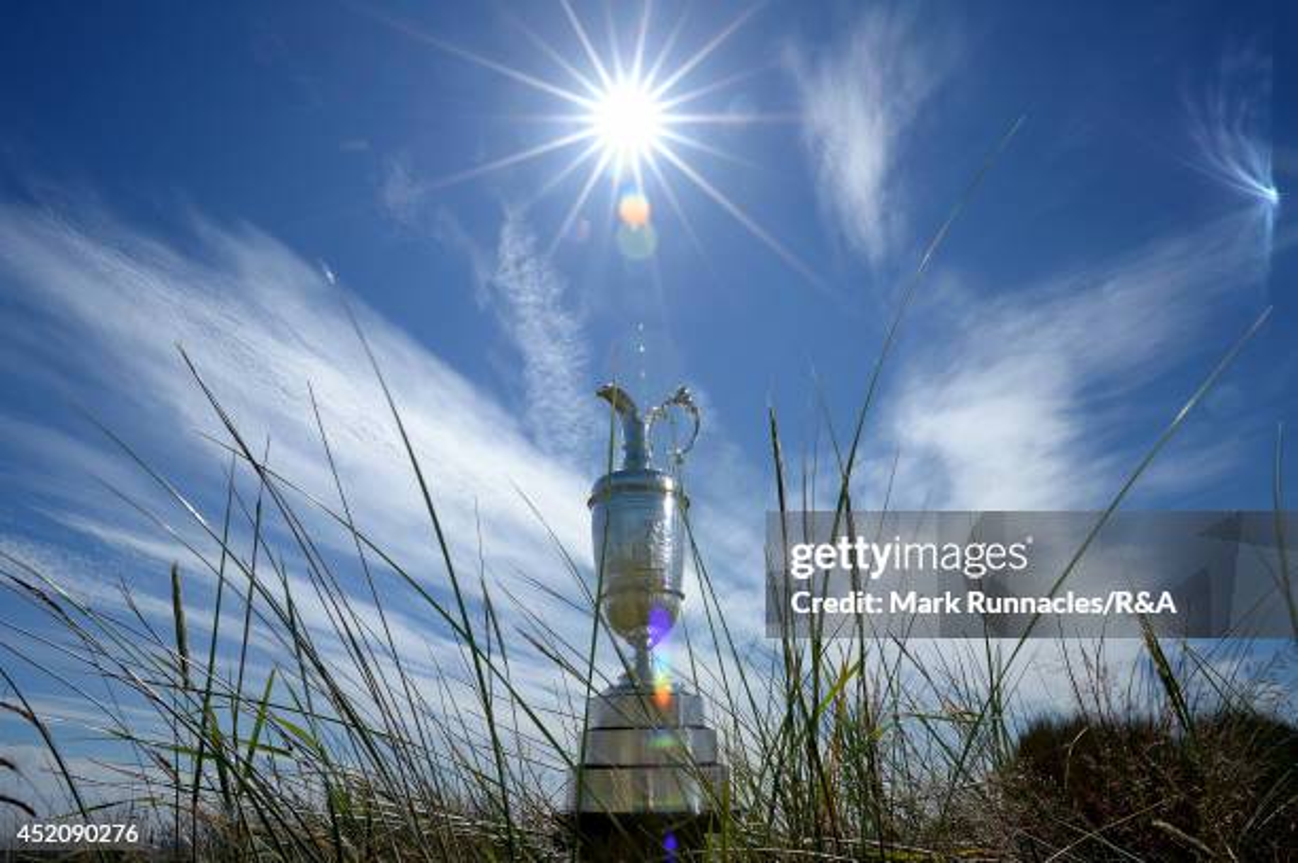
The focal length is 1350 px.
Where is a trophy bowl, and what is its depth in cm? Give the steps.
Position in the image: (639, 552)
Opposite edges: (635, 469), (645, 647)
Size in pixels = √((645 − 635)² + (647 − 469)²) = 178 px
True size ≈ 20.7 cm
Distance = focal length × true size ÷ size in pixels = 1350 × 20.7 ÷ 178 = 157.0 cm
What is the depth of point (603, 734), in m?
1.465
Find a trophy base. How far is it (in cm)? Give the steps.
Position in the image: (647, 755)
Opposite edges: (582, 764), (715, 747)
Size in pixels = √((715 − 582)² + (764 − 747)²) = 134 px
True size ≈ 14.0 cm
Distance = focal length × true size ÷ size in pixels = 1350 × 14.0 ÷ 134 = 141.0 cm
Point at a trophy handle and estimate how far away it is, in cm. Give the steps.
Position in the image: (690, 410)
Opposite edges: (677, 389), (683, 461)
Size in pixels = √((683 − 677)² + (461 − 389)²) = 72 px
True size ≈ 8.8 cm
Distance = focal length × true size ÷ size in pixels = 1350 × 8.8 ÷ 72 = 165.0 cm
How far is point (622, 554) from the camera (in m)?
1.561
